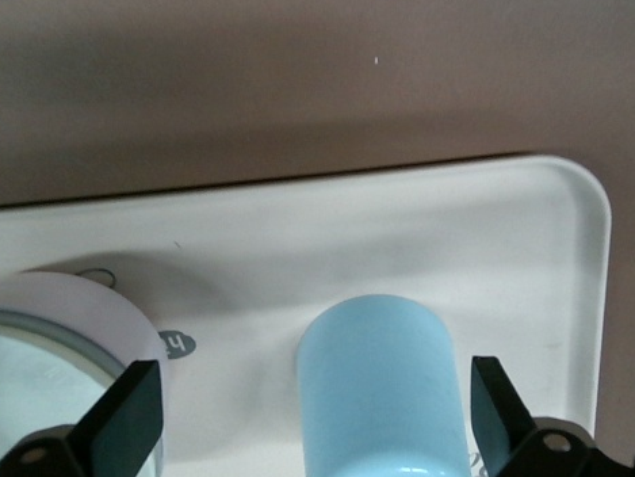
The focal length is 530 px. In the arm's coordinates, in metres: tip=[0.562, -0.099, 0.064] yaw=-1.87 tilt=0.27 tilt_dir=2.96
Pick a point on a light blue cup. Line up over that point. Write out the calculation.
Light blue cup: pixel (377, 370)
Going straight down, the gripper lands at: (322, 253)
Offset right in the image ≈ 0.021 m
Offset up in the image ≈ -0.030 m
Image right, in the arm's axes = (cos(yaw), sin(yaw)) = (cos(-1.87), sin(-1.87)) = (-0.295, -0.956)
Image up, in the arm's axes = (-sin(yaw), cos(yaw)) = (0.956, -0.295)
Move = offset right · image right + offset up · image up = 0.021 · (-0.295, -0.956) + (-0.030) · (0.956, -0.295) = (-0.035, -0.011) m
New position = tip + move = (0.562, -0.099) + (-0.035, -0.011) = (0.527, -0.110) m
Distance to move = √((-0.035)² + (-0.011)²) = 0.037 m
Lined up to begin with (within 0.02 m)? 0.037 ≥ 0.02, so no
